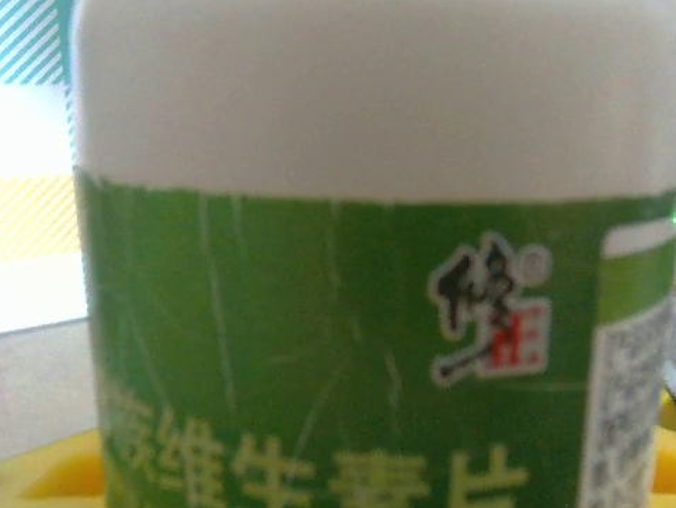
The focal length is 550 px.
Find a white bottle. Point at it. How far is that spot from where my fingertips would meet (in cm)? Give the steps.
Where the fingertips would meet: pixel (369, 422), depth ≈ 9.3 cm
White bottle: pixel (383, 105), depth ≈ 4.3 cm
Ahead = object depth − fingertip depth = 4.3 − 9.3 = -5.0 cm
Right of the fingertips ≈ 0.1 cm
Down from the fingertips ≈ -4.4 cm
Total distance = √(ahead² + right² + down²) = √((-5.0)² + 0.1² + (-4.4)²) = 6.7 cm
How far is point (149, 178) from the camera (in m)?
0.047
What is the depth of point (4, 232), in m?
0.535
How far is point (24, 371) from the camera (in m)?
0.514
